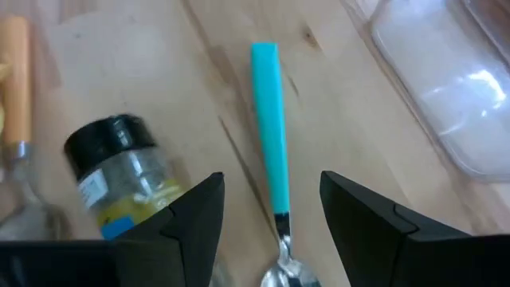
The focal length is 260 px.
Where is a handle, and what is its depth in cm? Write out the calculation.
Position in the image: (266, 72)
Opposite edges: (262, 43), (281, 213)
Span in the image = √((281 − 262)² + (213 − 43)²) = 171 px
Physical span ≈ 10.8 cm
Depth = focal length × physical span / span in the image = 260 × 10.8 / 171 = 16.4 cm
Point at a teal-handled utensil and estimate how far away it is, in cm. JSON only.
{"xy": [289, 274], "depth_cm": 14.5}
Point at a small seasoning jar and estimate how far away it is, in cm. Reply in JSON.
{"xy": [128, 186], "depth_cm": 11.9}
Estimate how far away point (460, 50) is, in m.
0.19
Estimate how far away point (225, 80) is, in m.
0.18
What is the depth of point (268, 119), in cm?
16.3
